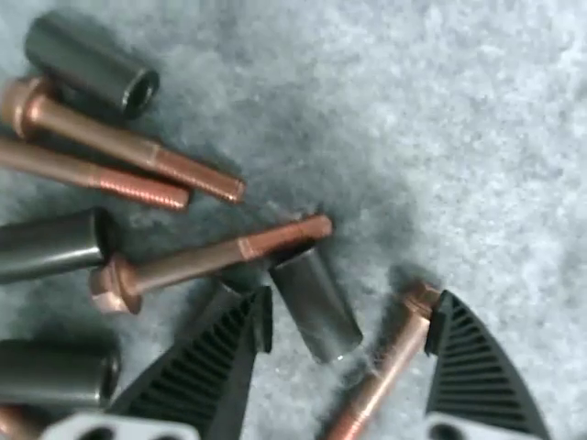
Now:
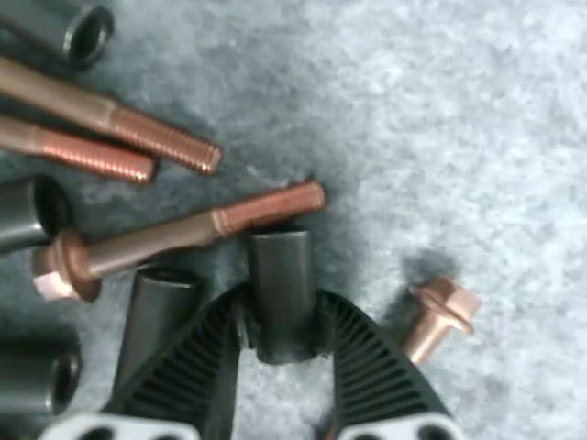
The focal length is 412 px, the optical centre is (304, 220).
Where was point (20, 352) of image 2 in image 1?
[75, 353]
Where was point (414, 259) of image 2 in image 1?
[409, 275]
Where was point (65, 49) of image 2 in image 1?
[123, 104]
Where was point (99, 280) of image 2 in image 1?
[142, 295]
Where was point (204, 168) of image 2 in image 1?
[230, 198]
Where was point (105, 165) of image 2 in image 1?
[150, 196]
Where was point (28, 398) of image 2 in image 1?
[81, 392]
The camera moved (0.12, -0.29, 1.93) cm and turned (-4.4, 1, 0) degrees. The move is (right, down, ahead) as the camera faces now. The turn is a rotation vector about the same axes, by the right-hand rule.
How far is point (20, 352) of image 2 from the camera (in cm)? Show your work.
Match in image 1: (75, 353)
Lens distortion: small
With the camera's turn undone = (75, 353) rotated by (4.4, -1, 0) degrees = (71, 320)
Disparity in x = 71 - 20 = 51 px
Pixels from centre = 71 - 304 = -233 px
Depth = (focal length * move right - pixels from centre * move ahead) / disparity = (412 * 0.12 - (-233) * 1.93) / 51 = (49.44 - (-449.69)) / 51 = 499.13 / 51 = 9.8 cm
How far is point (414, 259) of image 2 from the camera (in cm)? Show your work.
Match in image 1: (409, 275)
Lens distortion: small
With the camera's turn undone = (409, 275) rotated by (4.4, -1, 0) degrees = (401, 243)
Disparity in y = 243 - 259 = -16 px
Pixels from centre = 243 - 220 = 23 px
Depth = (focal length * move down - pixels from centre * move ahead) / disparity = (412 * (-0.29) - 23 * 1.93) / (-16) = (-119.48 - 44.39) / (-16) = -163.87 / (-16) = 10.2 cm
